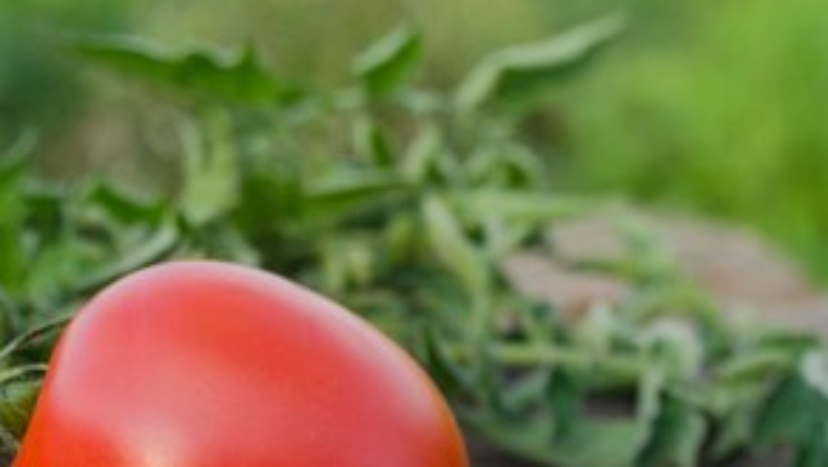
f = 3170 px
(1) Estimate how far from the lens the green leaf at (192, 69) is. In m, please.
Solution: Around 0.599 m.
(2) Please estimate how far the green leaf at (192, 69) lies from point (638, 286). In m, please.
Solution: Around 0.134 m.
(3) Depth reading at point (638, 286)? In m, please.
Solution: Around 0.681 m.
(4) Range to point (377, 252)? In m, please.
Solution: Around 0.623 m.
